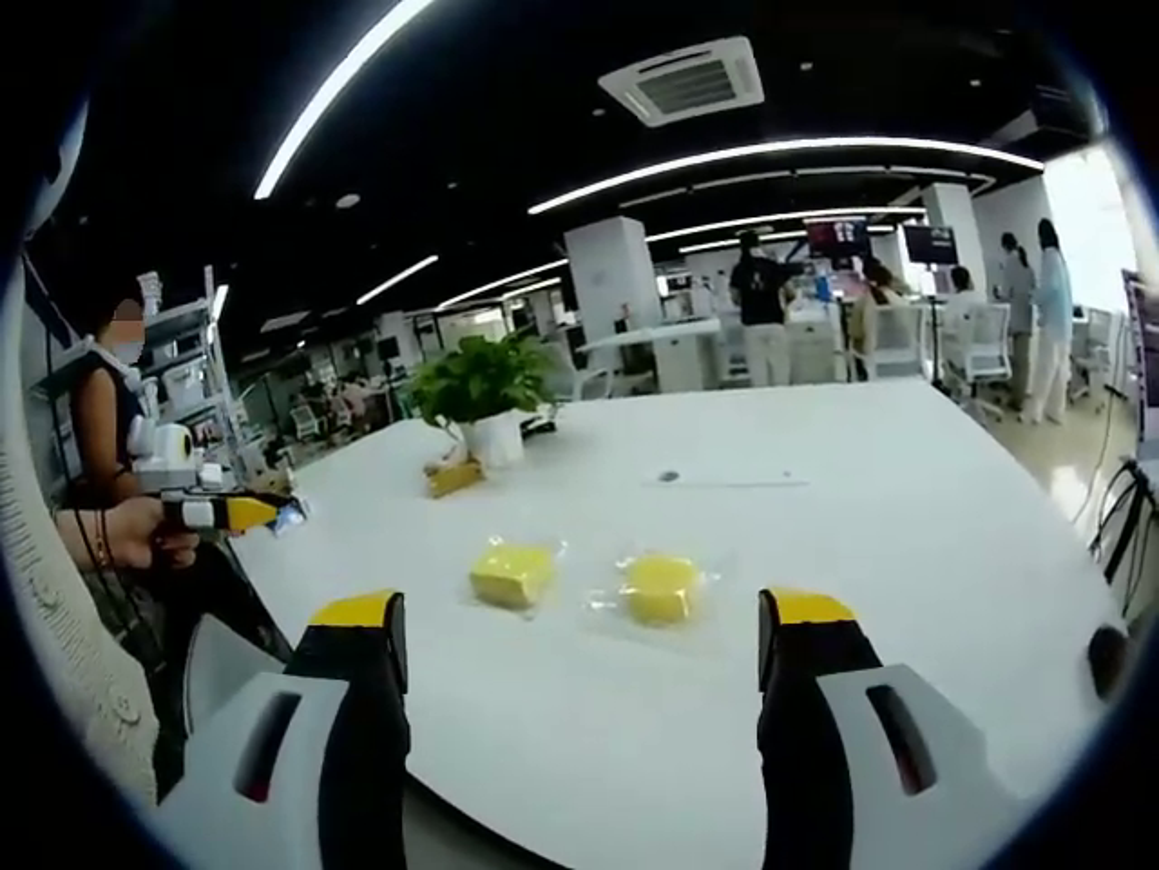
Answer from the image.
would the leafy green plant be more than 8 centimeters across yes
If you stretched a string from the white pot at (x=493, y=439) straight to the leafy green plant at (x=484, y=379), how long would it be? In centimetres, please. The 3D distance between the white pot at (x=493, y=439) and the leafy green plant at (x=484, y=379) comes to 14.9 centimeters.
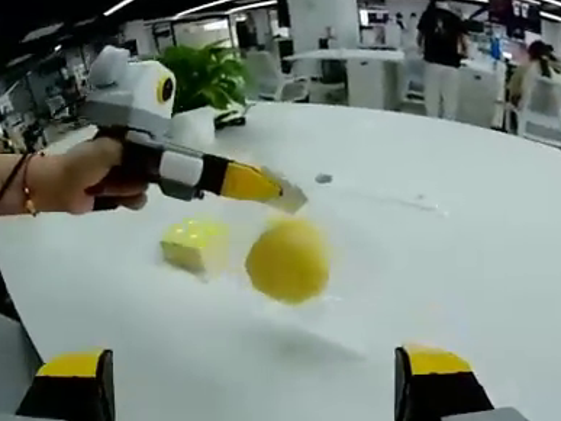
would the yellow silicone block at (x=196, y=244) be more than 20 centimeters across no
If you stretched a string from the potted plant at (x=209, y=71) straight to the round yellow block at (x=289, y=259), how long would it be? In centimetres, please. The 3D distance between the potted plant at (x=209, y=71) and the round yellow block at (x=289, y=259) comes to 68.3 centimeters.
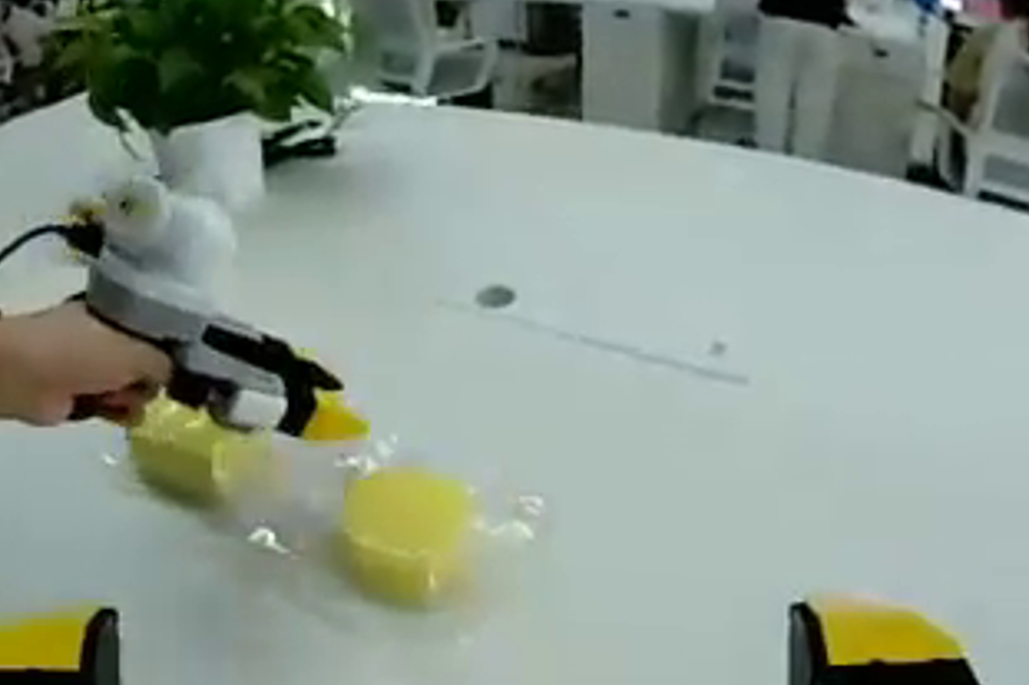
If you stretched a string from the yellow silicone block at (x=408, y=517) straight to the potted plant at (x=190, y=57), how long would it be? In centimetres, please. The 3D distance between the yellow silicone block at (x=408, y=517) and the potted plant at (x=190, y=57) comes to 59.6 centimeters.
